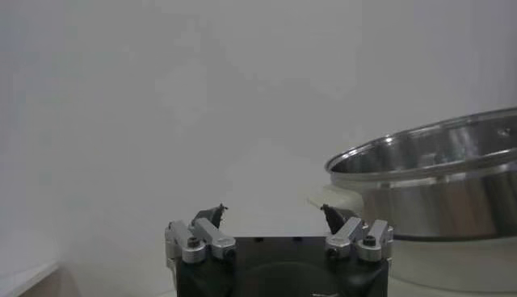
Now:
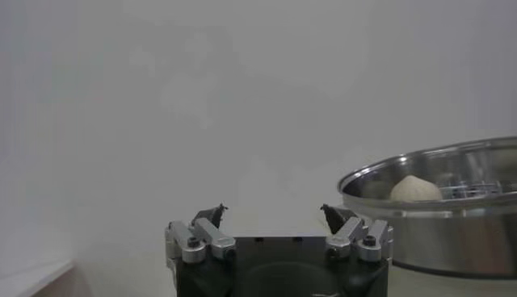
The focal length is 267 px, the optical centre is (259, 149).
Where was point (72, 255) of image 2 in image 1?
[58, 256]
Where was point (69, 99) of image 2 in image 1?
[48, 95]
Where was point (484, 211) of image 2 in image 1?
[465, 174]
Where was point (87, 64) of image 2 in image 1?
[65, 58]
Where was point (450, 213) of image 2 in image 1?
[434, 179]
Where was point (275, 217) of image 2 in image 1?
[265, 206]
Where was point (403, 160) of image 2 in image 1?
[389, 140]
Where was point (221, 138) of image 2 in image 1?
[208, 129]
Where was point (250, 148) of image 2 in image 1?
[238, 138]
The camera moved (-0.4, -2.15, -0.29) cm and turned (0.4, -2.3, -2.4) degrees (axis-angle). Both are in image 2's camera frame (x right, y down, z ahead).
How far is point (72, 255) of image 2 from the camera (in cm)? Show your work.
Same point in image 1: (58, 256)
Lens distortion: small
With the camera's turn undone = (58, 256) rotated by (-0.4, 2.3, 2.4) degrees = (70, 247)
Disparity in y = 247 - 255 = -8 px, too small to triangulate
Depth by eye ≈ 64.6 cm
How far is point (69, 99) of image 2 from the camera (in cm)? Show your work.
Same point in image 1: (48, 95)
Lens distortion: small
With the camera's turn undone = (48, 95) rotated by (-0.4, 2.3, 2.4) degrees = (67, 90)
Disparity in y = 90 - 99 = -9 px, too small to triangulate
Depth by eye ≈ 61.9 cm
